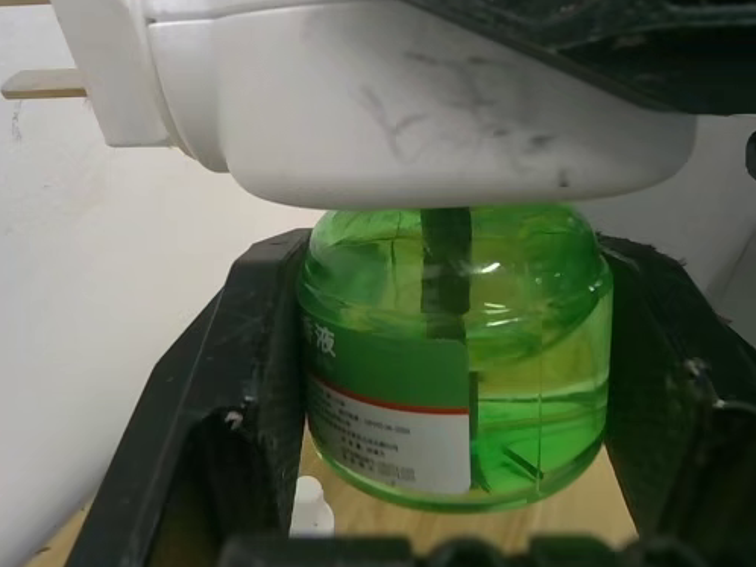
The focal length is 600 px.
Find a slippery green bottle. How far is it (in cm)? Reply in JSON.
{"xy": [459, 324], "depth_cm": 6.4}
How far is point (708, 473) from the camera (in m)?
0.060
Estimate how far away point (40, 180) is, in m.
0.217
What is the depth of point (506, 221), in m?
0.068
